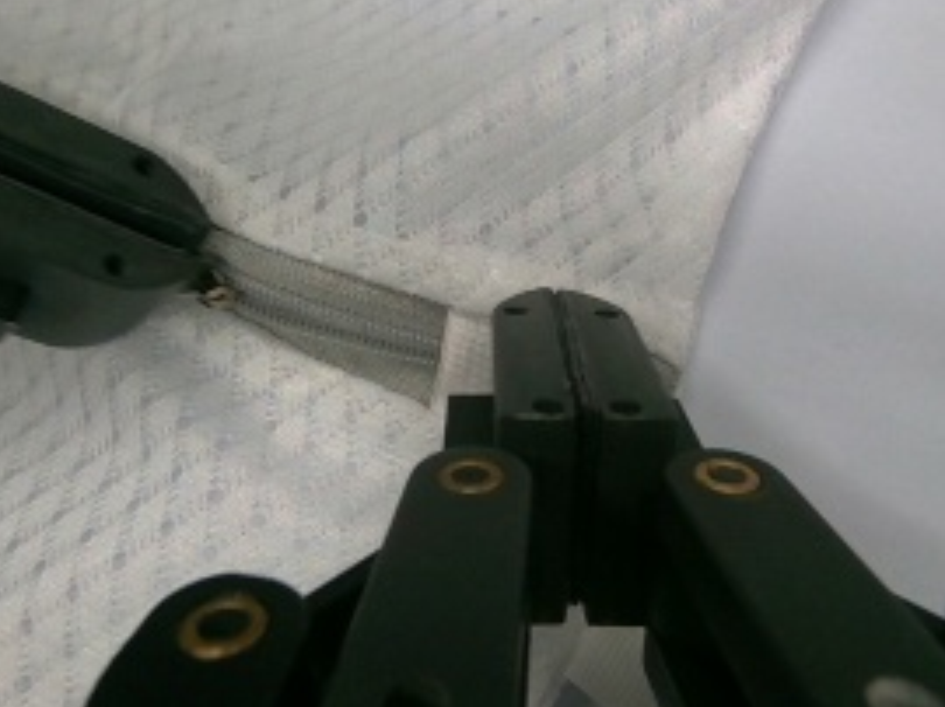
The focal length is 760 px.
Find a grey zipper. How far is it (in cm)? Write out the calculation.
Position in the image: (327, 316)
Endpoints: (308, 356), (338, 270)
Apparent size = sqrt((338 - 308)^2 + (356 - 270)^2) = 91 px
Actual size ≈ 1.5 cm
Depth = focal length * actual size / apparent size = 760 * 1.5 / 91 = 12.5 cm
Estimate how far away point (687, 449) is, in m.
0.08
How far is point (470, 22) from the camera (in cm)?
14.0
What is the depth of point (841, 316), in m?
0.11
